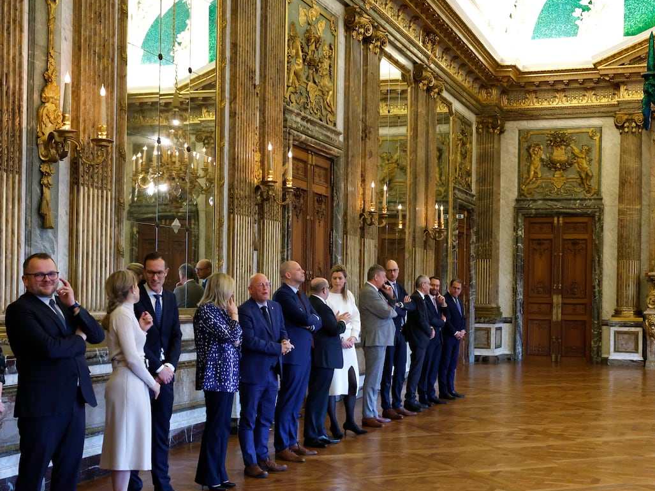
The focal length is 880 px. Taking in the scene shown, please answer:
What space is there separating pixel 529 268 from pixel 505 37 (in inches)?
183

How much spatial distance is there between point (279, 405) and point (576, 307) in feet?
38.0

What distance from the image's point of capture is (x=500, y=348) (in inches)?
666

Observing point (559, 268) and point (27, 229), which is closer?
point (27, 229)

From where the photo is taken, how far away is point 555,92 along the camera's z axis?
56.5ft

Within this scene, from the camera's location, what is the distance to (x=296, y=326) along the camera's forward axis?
6719mm

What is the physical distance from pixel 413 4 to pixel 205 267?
6.46 m

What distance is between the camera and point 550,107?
17.2 metres

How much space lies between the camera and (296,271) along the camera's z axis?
21.6ft

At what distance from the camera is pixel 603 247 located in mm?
16700

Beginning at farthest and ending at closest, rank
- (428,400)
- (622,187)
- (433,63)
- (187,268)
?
(622,187)
(433,63)
(428,400)
(187,268)

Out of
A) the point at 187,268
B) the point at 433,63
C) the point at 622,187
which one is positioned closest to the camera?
the point at 187,268

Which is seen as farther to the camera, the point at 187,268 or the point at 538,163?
the point at 538,163

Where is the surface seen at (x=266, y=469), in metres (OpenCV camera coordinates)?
(-0.43, 1.59, 6.21)

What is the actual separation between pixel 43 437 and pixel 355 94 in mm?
7545

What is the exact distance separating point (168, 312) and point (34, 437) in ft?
4.66

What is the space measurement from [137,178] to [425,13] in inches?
286

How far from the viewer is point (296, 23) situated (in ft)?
31.4

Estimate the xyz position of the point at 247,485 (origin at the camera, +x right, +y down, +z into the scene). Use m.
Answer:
(-0.53, 1.59, 5.78)

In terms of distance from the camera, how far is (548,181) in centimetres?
1717

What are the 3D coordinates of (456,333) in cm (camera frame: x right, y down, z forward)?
(157, 108, 1057)

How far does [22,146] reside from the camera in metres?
5.60
